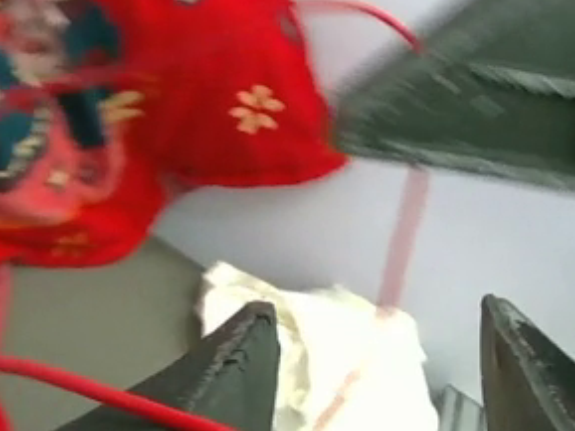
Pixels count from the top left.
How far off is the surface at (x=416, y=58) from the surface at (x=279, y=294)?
Approx. 572 mm

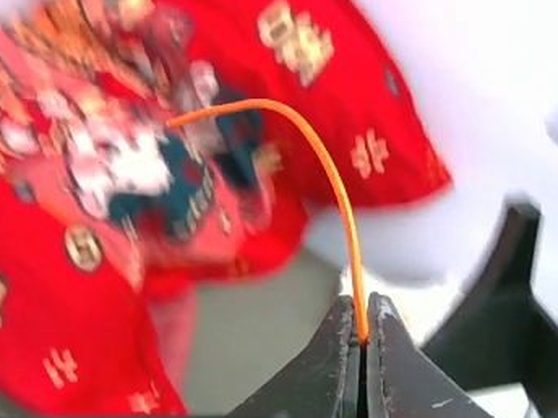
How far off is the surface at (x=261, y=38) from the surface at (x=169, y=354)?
Approx. 337 mm

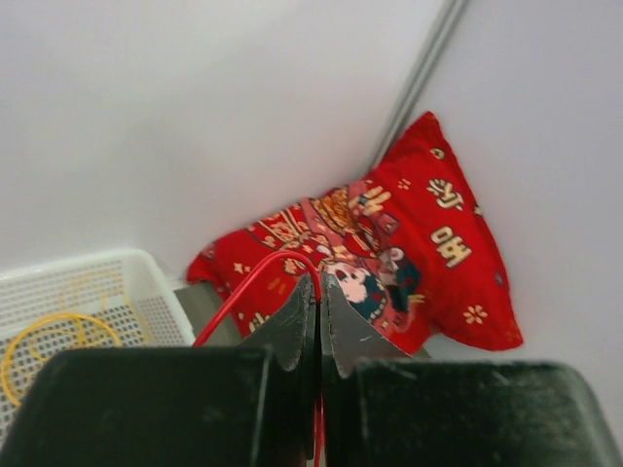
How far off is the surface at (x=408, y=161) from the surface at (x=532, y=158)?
Approx. 236 mm

